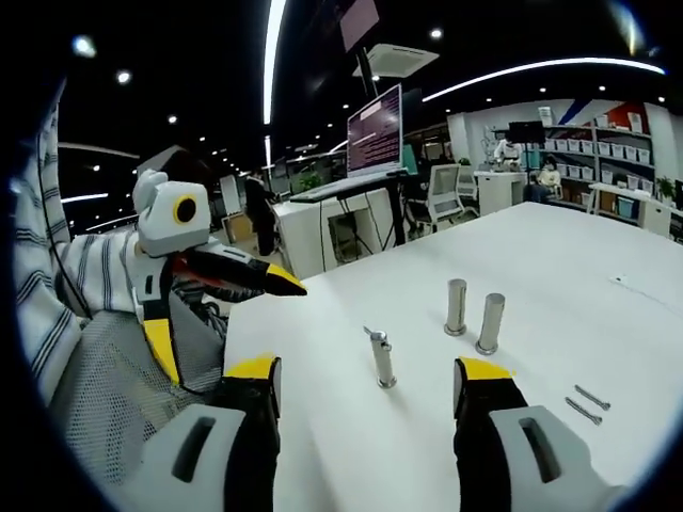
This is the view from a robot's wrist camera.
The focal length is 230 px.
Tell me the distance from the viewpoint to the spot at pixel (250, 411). The depth is 8 centimeters.
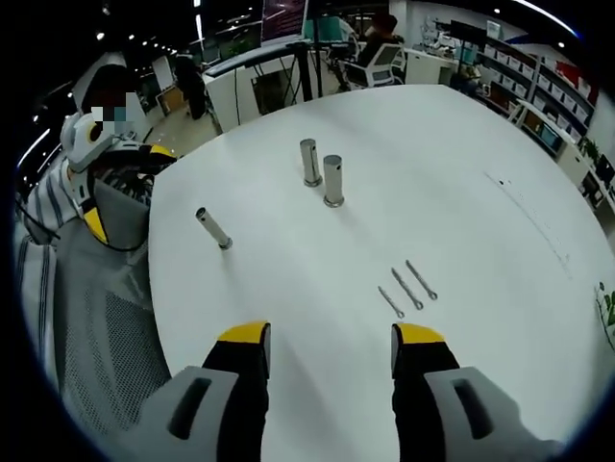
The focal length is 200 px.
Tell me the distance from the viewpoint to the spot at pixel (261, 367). The depth is 7 centimeters.
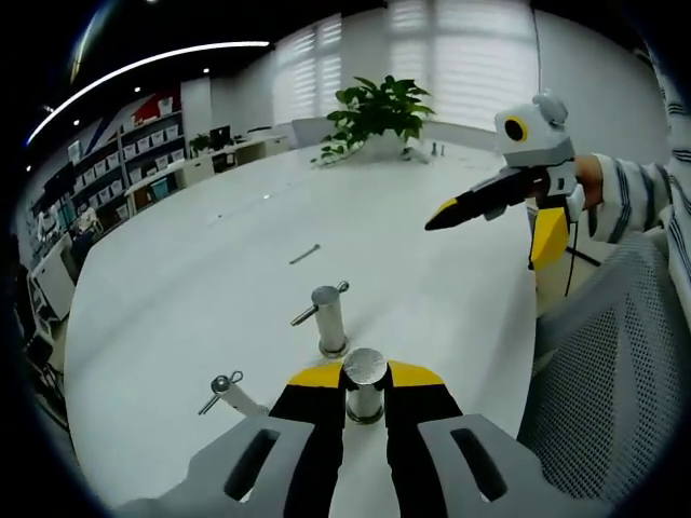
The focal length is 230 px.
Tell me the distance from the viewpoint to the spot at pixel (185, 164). The depth is 186 centimeters.
